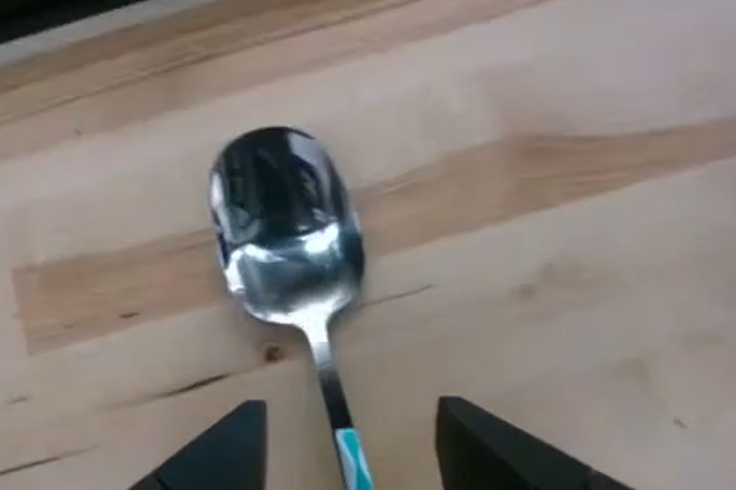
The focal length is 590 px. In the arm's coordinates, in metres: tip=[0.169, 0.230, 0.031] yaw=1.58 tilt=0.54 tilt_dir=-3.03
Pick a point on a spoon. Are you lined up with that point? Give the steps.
Spoon: at (286, 226)
Going straight down, the gripper lands at: (356, 430)
Error right in the image: about -0.017 m
Error up in the image: about 0.050 m
Image right, in the arm's axes = (cos(yaw), sin(yaw)) = (cos(1.58), sin(1.58)) = (-0.009, 1.000)
Image up, in the arm's axes = (-sin(yaw), cos(yaw)) = (-1.000, -0.009)
Move = error right * image right + error up * image up = -0.017 * (-0.009, 1.000) + 0.050 * (-1.000, -0.009) = (-0.050, -0.017) m
Goal = tip + move = (0.169, 0.230) + (-0.050, -0.017) = (0.119, 0.213) m
Distance to move = sqrt((-0.050)^2 + (-0.017)^2) = 0.053 m
Lined up (within 0.02 m)? 0.053 >= 0.02, so no
